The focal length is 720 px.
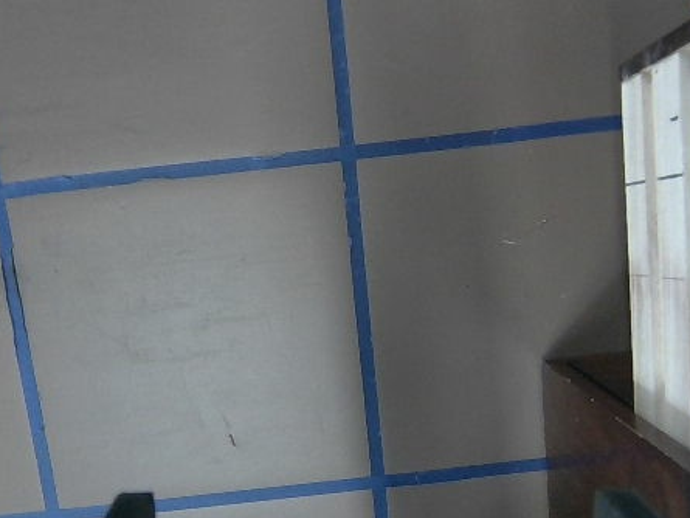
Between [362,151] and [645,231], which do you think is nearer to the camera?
[645,231]

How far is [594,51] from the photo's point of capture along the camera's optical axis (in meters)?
0.49

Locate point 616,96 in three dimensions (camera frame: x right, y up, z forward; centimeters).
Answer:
(18.2, 10.8, 49.5)

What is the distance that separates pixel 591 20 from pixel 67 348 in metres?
0.42

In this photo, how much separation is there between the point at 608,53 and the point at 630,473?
0.893 ft

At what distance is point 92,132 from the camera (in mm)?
483

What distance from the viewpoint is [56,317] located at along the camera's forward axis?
494 mm

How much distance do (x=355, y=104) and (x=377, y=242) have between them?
3.70 inches

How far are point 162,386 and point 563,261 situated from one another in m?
0.29

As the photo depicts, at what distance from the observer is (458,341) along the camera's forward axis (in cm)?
50.5

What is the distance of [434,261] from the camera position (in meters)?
0.50

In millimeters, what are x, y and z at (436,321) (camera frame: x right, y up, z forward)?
(64, -44, 504)

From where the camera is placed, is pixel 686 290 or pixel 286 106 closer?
pixel 686 290

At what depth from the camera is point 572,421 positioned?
0.47 meters

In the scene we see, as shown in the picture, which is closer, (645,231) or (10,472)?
(645,231)

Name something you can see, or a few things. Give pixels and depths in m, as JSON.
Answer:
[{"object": "dark brown cabinet", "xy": [574, 461], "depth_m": 0.472}]

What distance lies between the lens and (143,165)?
0.49 metres

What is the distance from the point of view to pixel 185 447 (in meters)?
0.51
